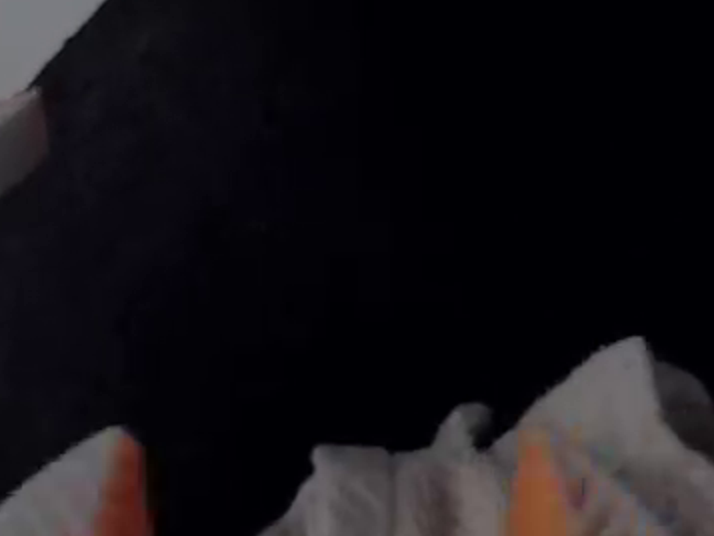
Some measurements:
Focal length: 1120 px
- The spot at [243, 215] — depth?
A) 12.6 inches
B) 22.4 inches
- A) 12.6 inches
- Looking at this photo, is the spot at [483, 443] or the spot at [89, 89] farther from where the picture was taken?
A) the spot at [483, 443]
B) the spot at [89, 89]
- B) the spot at [89, 89]
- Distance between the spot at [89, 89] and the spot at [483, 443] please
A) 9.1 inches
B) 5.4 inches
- A) 9.1 inches
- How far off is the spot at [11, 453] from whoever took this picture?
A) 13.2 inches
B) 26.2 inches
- A) 13.2 inches
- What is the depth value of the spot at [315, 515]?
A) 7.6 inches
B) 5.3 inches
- A) 7.6 inches
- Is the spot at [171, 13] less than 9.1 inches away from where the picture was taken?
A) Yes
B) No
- B) No
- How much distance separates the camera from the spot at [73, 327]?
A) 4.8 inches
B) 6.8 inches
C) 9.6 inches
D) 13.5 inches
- D) 13.5 inches
